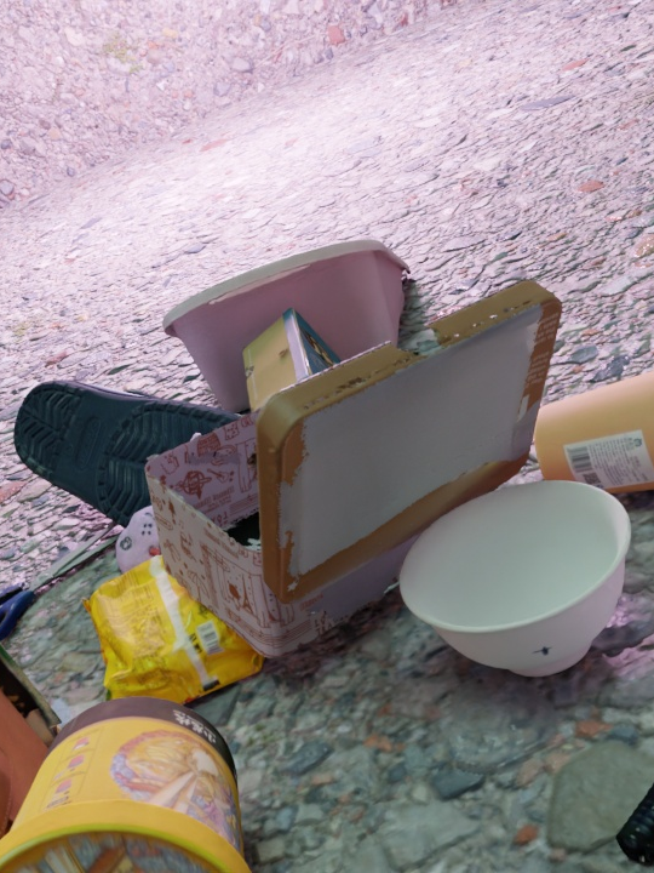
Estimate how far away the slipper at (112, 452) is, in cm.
86.5
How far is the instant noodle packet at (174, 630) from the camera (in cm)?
68.6
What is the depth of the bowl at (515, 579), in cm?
56.5
